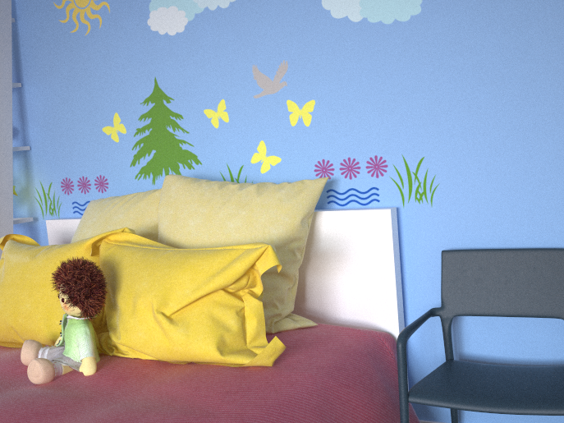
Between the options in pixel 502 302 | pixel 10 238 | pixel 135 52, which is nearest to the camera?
pixel 502 302

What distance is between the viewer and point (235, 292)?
6.71ft

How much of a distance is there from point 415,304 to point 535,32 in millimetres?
920

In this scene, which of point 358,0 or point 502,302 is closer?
point 502,302

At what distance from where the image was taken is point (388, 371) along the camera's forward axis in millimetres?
2204

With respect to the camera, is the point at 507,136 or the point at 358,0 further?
the point at 358,0

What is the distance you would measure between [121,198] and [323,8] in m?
0.99

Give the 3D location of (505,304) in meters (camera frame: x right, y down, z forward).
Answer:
(0.67, 0.28, 2.16)

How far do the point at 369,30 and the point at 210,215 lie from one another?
78 cm

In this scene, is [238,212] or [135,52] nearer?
[238,212]

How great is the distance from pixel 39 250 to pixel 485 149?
4.82 feet

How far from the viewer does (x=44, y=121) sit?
10.2 feet

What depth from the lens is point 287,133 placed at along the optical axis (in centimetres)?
255

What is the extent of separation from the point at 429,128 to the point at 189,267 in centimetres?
88

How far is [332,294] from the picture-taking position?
2.44 metres

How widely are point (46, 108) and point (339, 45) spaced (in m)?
1.38

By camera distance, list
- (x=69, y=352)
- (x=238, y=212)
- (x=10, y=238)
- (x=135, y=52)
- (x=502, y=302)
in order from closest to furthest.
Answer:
(x=69, y=352) < (x=502, y=302) < (x=238, y=212) < (x=10, y=238) < (x=135, y=52)

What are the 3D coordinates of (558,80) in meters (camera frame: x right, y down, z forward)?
(0.80, -0.38, 2.09)

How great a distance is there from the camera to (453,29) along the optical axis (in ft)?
7.29

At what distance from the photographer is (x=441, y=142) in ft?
7.49

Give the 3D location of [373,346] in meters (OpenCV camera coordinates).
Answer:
(0.28, 0.42, 2.23)

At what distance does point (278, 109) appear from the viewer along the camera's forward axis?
101 inches

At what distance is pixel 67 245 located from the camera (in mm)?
2325
